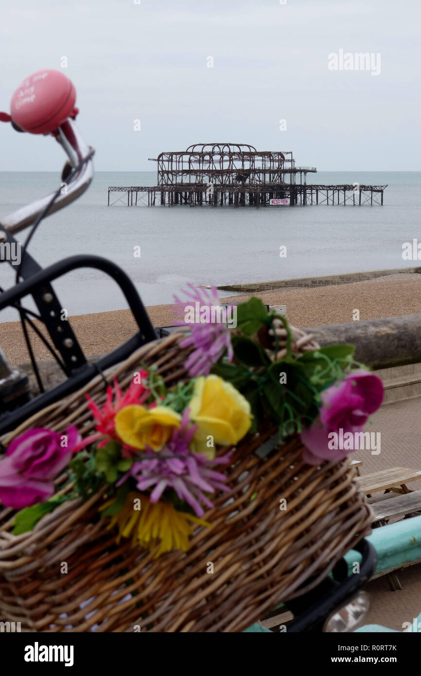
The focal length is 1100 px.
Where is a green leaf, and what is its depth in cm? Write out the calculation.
Position in the image: (33, 515)
Edge pixels: (11, 531), (63, 497)
Size in the image = √((63 - 11)² + (531 - 497)²) = 62 px
Real size ≈ 5.1 cm
Distance = focal length × real size / size in the image = 1100 × 5.1 / 62 = 90.5 cm
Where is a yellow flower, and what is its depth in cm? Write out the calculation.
Position in the image: (152, 524)
Edge pixels: (100, 509), (209, 525)
Size in the image = √((209 - 100)² + (525 - 509)²) = 110 px
Real size ≈ 9.2 cm
Distance = focal length × real size / size in the image = 1100 × 9.2 / 110 = 92.0 cm
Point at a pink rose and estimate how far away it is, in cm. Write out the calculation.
Position in the image: (341, 414)
Edge pixels: (305, 462), (373, 374)
Size in the image = √((373 - 305)² + (462 - 374)²) = 111 px
Real size ≈ 9.6 cm
Distance = focal length × real size / size in the image = 1100 × 9.6 / 111 = 95.1 cm
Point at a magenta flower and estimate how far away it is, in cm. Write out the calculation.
Position in the image: (179, 470)
Edge pixels: (133, 463), (225, 479)
Size in the image = √((225 - 133)² + (479 - 463)²) = 93 px
Real size ≈ 7.5 cm
Distance = focal length × real size / size in the image = 1100 × 7.5 / 93 = 88.7 cm
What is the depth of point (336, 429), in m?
0.956
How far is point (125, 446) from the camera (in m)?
0.885
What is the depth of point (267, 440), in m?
0.976
